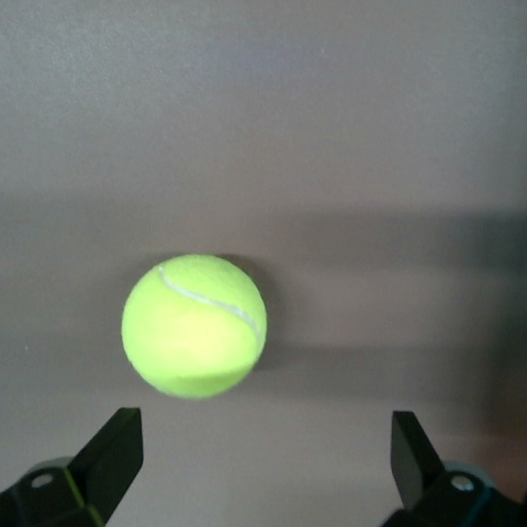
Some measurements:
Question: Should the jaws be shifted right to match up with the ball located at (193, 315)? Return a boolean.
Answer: False

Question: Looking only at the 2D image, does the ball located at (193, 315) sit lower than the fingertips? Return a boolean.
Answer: False

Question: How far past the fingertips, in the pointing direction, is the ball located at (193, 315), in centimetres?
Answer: About 1.5 centimetres

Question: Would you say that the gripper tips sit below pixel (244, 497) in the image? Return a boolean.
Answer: False

